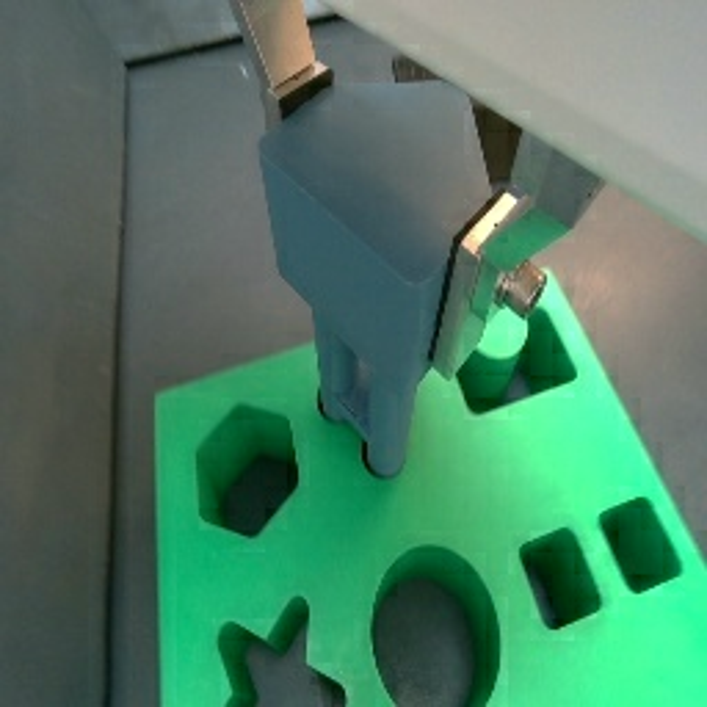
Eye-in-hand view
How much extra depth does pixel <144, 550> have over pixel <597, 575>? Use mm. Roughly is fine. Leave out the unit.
60
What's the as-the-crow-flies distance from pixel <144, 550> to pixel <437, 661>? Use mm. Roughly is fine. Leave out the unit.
166
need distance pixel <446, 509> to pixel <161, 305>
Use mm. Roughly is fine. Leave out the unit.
232
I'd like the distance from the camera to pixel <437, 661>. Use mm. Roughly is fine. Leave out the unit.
213
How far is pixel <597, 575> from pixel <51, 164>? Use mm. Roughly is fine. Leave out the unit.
390
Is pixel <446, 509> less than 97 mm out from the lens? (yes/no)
no
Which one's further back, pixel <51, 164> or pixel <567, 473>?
pixel <51, 164>
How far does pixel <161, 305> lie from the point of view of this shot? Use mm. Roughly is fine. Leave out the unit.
318
